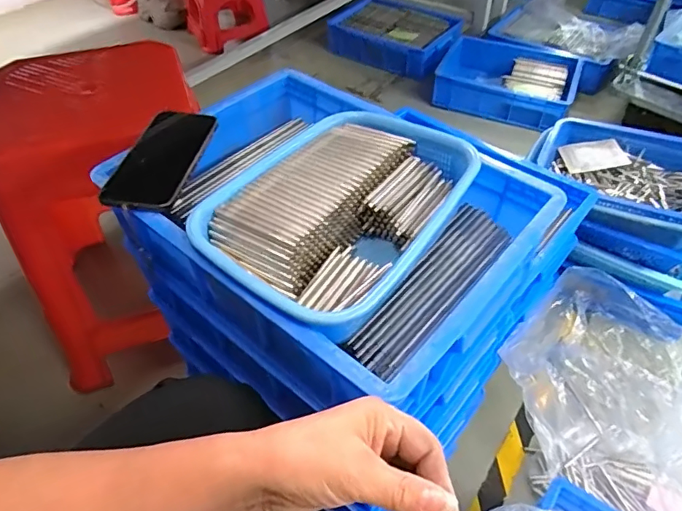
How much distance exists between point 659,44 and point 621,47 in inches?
10.62

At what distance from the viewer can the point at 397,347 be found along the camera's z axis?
45.6 cm

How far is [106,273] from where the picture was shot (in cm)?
112.4

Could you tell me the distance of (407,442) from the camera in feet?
0.995

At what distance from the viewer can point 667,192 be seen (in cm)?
92.8

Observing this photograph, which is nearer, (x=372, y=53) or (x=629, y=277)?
(x=629, y=277)

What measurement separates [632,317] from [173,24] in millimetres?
1813

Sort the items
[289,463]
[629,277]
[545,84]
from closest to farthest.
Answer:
[289,463], [629,277], [545,84]

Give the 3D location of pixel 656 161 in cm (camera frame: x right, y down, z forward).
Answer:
(62.3, -18.6, 97.8)

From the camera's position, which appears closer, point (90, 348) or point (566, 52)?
point (90, 348)

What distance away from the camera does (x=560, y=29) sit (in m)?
1.642

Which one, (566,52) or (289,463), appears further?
(566,52)

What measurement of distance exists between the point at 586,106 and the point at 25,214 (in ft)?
5.172

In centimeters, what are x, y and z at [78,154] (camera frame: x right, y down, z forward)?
(-34.4, -13.3, 64.6)

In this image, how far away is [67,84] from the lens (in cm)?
73.8

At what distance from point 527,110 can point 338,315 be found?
1288 mm

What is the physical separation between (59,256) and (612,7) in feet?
7.327

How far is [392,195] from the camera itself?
1.743 feet

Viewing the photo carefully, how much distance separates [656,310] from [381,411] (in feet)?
2.752

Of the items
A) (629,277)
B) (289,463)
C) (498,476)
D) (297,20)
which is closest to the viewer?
(289,463)

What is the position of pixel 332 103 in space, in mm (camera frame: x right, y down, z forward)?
(-11, -199, 647)

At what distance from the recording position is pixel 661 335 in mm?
942

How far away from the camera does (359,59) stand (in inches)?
68.22
